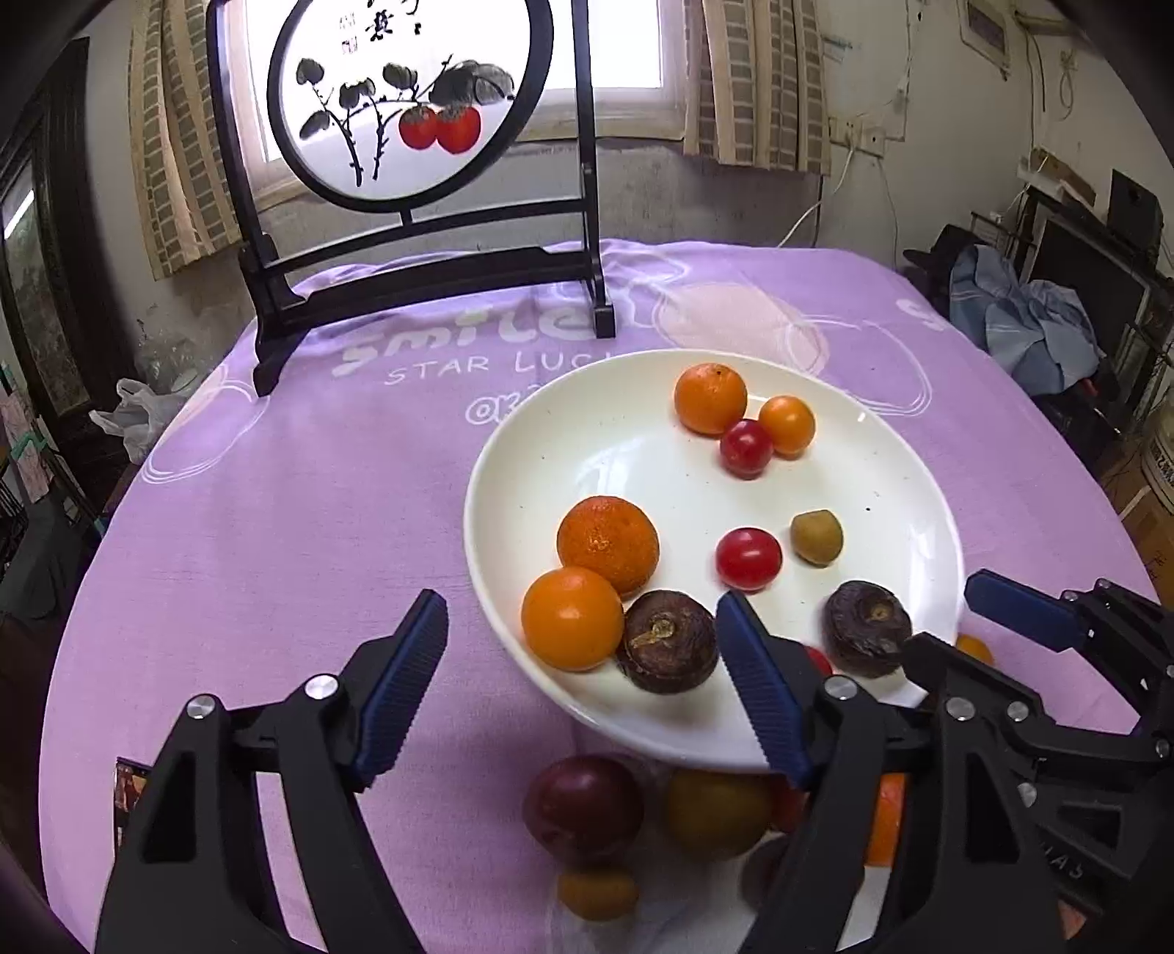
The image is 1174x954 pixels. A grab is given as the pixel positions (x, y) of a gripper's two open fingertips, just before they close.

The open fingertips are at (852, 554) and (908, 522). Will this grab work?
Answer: No

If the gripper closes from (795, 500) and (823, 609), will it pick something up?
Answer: No

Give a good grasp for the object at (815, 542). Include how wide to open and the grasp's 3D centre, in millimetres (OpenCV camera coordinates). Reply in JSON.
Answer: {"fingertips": [[763, 549], [855, 552]], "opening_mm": 53, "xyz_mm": [116, 34, 203]}

